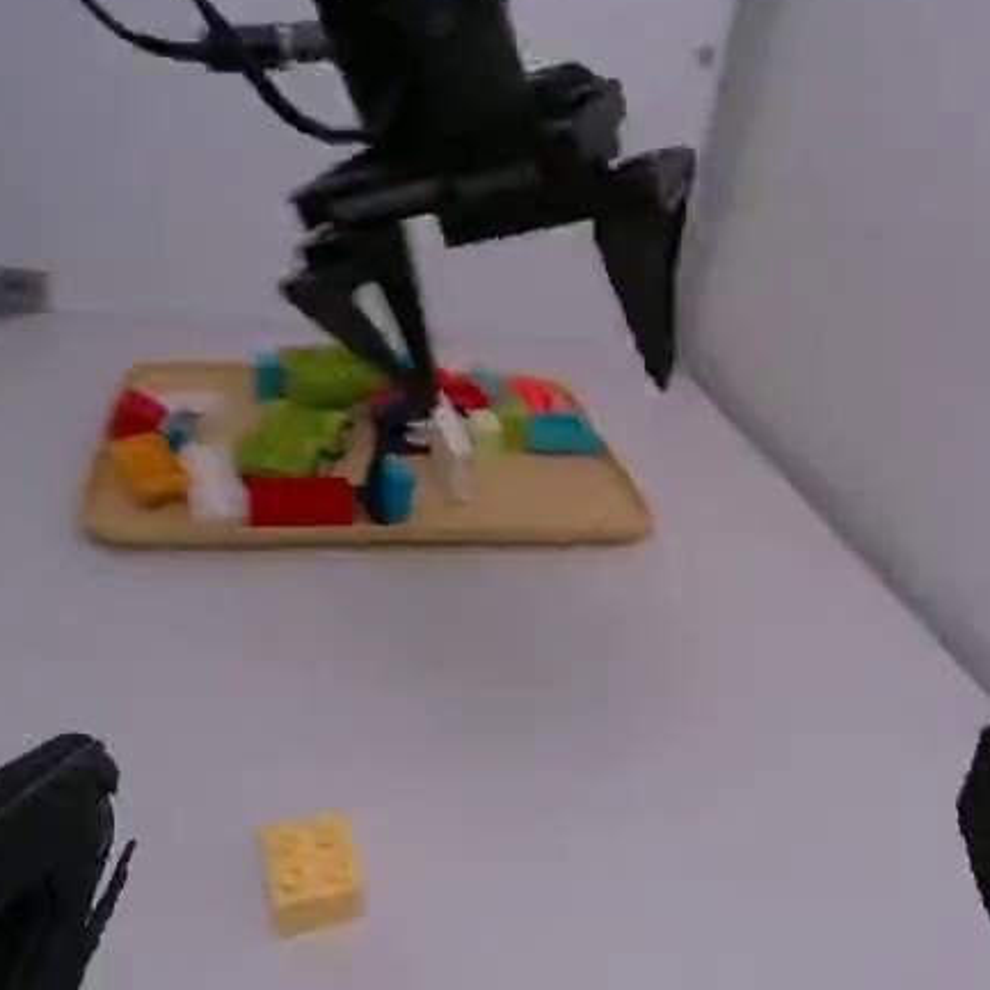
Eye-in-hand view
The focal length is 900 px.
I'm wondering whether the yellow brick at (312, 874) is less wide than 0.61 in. No.
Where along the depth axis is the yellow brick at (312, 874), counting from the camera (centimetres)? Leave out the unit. 34
